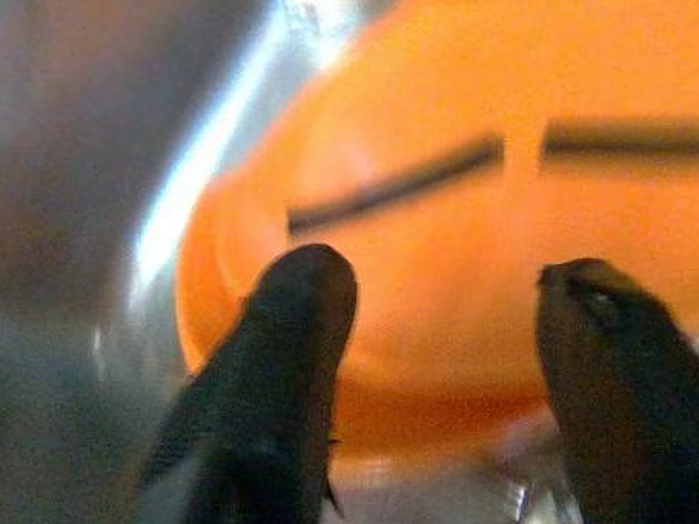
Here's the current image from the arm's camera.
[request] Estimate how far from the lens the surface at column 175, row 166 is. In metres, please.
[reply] I'd say 0.340 metres.
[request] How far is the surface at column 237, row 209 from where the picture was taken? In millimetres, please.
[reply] Depth: 268 millimetres.
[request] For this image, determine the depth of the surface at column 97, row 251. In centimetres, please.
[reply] Maybe 31.9 centimetres.
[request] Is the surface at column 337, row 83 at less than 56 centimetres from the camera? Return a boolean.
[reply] true
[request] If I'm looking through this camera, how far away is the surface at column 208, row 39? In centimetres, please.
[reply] Looks like 33.5 centimetres.
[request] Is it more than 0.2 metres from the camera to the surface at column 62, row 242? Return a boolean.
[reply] true
